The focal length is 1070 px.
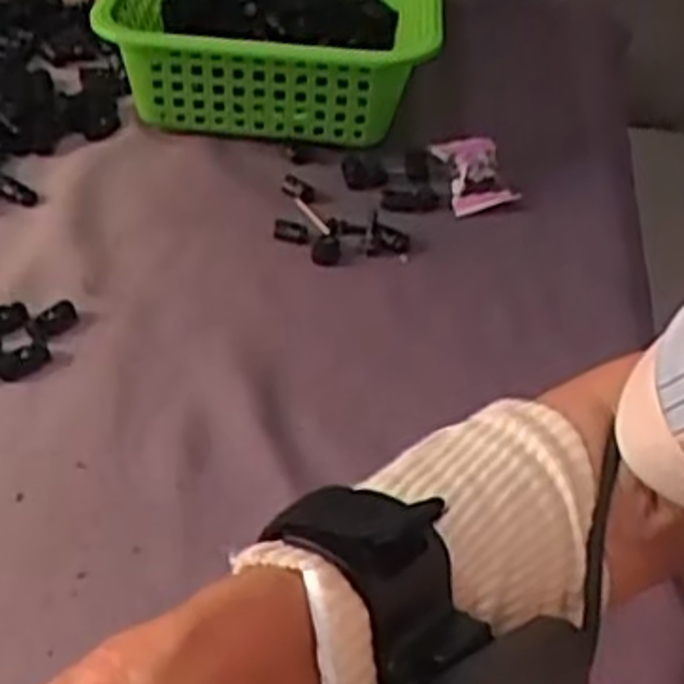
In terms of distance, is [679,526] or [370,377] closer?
[679,526]

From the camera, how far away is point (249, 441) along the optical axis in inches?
20.26

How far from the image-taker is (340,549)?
0.26m

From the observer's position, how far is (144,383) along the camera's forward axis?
540 mm

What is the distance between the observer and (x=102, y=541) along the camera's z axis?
0.45 meters

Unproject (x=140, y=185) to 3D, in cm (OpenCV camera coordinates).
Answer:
(-12.5, -9.7, 66.3)

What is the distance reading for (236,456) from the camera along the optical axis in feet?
1.66

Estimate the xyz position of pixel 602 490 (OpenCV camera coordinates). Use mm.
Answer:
(78, 45, 328)

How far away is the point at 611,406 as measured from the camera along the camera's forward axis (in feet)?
1.12

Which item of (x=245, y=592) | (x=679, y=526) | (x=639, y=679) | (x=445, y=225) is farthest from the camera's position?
(x=445, y=225)

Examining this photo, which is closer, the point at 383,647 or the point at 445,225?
the point at 383,647

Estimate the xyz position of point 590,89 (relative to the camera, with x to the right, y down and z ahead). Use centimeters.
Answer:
(24.7, -25.1, 110.3)

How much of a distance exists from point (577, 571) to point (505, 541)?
29mm

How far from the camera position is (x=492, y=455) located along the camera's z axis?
322 mm

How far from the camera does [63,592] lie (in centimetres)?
43.1

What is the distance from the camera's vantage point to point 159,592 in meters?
0.44

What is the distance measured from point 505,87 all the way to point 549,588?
0.76m

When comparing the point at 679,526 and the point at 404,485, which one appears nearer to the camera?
the point at 404,485

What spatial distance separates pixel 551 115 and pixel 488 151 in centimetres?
38.1

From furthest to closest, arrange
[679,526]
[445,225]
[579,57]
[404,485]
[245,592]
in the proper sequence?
1. [579,57]
2. [445,225]
3. [679,526]
4. [404,485]
5. [245,592]

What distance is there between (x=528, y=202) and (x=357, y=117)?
0.12 metres

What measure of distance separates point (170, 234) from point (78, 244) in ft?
0.19
